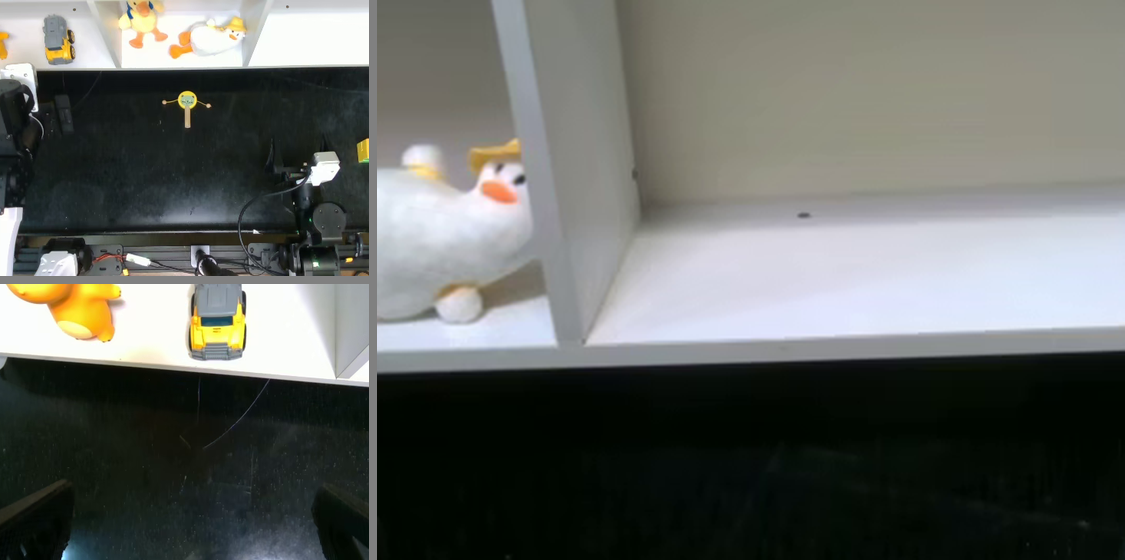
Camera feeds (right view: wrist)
**Question:** Is the gripper to the left of the white plush goose @ (424, 241) in the image? (yes/no)
**Answer:** No

**Question:** Find the depth of the white plush goose @ (424, 241). (Unit: millimeters) Digits only.
**Answer:** 329

